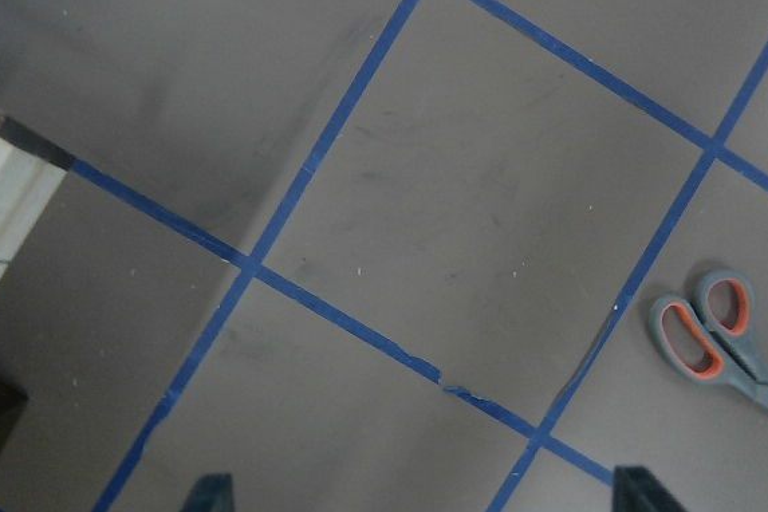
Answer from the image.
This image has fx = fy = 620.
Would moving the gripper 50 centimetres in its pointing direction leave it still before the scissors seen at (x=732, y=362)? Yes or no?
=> No
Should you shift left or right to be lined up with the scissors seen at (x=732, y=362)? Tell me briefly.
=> Going by the photo, right.
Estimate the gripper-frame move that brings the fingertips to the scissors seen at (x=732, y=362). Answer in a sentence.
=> You'd move 23.9 centimetres right, 4.4 centimetres down and 27.6 centimetres forward.
